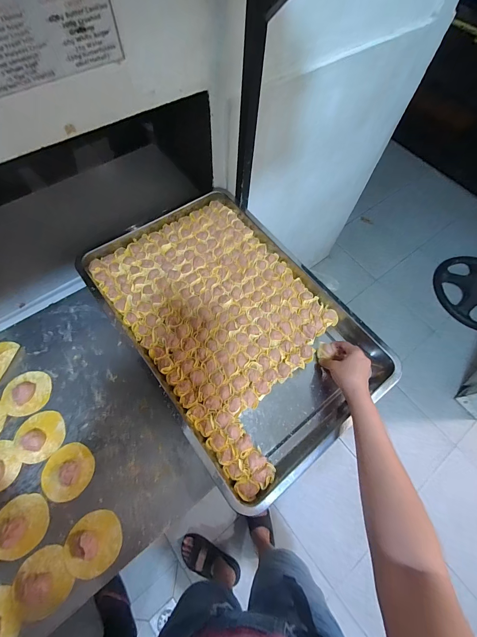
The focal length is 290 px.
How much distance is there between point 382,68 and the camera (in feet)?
2.505

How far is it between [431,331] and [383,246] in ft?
1.884

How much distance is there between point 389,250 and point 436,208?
1.959 ft

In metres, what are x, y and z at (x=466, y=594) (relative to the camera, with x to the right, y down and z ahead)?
(0.826, 1.001, 1.041)

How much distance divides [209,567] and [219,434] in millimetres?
848

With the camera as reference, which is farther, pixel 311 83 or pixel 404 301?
pixel 404 301

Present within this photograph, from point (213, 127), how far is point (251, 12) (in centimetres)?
18.9

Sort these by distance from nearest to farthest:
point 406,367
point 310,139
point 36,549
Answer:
point 36,549 < point 310,139 < point 406,367

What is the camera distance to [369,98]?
2.710ft

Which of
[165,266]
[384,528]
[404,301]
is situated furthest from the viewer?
[404,301]

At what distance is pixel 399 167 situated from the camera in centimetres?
205.0

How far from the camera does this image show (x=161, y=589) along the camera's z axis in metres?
1.015

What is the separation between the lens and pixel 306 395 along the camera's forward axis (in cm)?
54.5

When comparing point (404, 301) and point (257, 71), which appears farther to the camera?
point (404, 301)

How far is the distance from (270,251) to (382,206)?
151.7cm

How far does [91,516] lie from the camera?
1.470 ft

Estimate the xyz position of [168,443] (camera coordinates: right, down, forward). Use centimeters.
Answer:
(-12.2, 21.7, 49.9)

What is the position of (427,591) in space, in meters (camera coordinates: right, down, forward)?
(0.172, 0.248, 0.261)

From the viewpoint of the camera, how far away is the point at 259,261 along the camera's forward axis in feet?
2.076

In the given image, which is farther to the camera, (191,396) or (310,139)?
(310,139)

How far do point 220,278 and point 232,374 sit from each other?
0.210 meters

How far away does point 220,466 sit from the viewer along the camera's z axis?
18.15 inches

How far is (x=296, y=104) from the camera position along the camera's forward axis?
67.2cm
